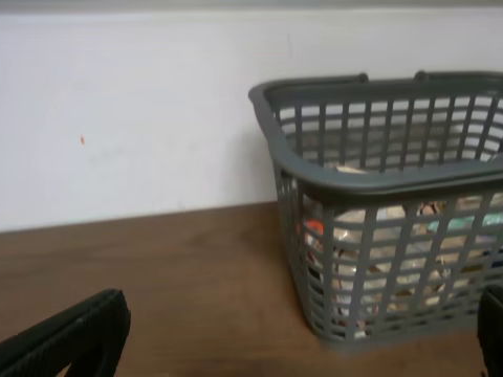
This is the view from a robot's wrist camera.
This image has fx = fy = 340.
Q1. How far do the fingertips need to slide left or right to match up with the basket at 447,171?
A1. 12 centimetres right.

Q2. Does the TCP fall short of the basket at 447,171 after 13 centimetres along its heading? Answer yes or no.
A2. Yes.

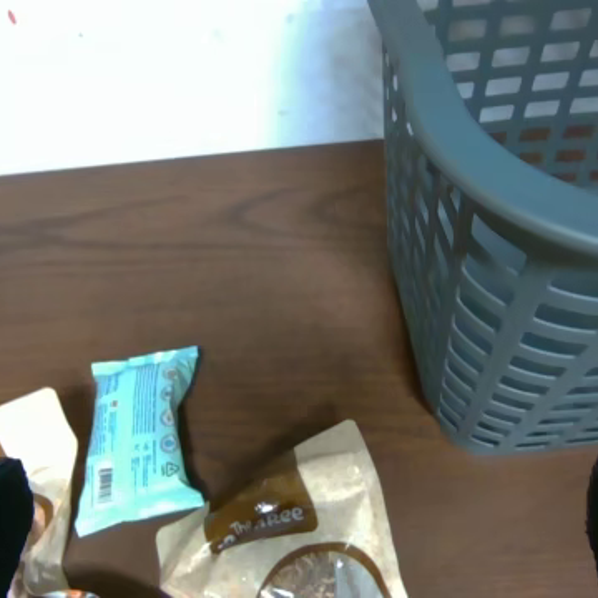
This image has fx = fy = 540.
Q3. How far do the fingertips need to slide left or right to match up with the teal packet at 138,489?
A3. 10 centimetres left.

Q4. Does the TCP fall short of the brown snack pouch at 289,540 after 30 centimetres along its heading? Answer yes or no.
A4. No.

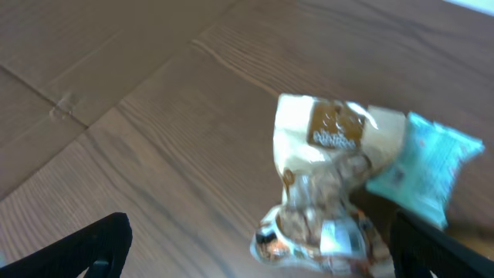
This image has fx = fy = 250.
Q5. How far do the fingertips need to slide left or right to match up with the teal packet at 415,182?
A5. 20 centimetres right.

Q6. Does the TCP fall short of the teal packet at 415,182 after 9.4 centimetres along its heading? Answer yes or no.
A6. Yes.

